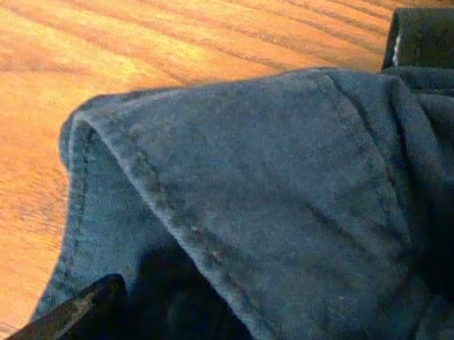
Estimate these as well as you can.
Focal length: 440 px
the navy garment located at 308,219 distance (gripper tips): 2.6 cm
